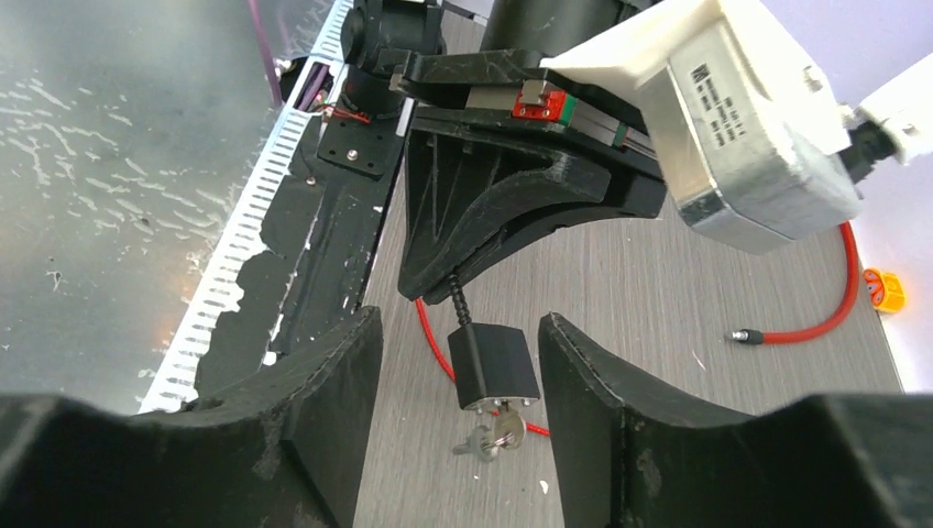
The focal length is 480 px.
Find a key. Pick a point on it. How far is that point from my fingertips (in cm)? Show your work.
Where the fingertips would meet: at (459, 319), depth ≈ 14.9 cm
Key: at (509, 428), depth ≈ 18.1 cm
Ahead = object depth - fingertip depth = 18.1 - 14.9 = 3.2 cm
Right of the fingertips ≈ 1.9 cm
Down from the fingertips ≈ 4.5 cm
Straight-line distance = sqrt(ahead^2 + right^2 + down^2) = sqrt(3.2^2 + 1.9^2 + 4.5^2) = 5.8 cm
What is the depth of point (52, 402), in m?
0.03
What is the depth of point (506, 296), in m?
0.49
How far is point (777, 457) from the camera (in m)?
0.04
